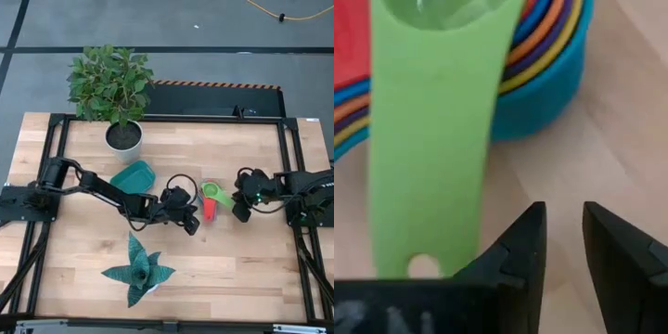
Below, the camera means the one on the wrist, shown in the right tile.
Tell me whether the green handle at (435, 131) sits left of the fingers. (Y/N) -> Y
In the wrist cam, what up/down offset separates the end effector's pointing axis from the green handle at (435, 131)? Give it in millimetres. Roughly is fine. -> Up: 36 millimetres
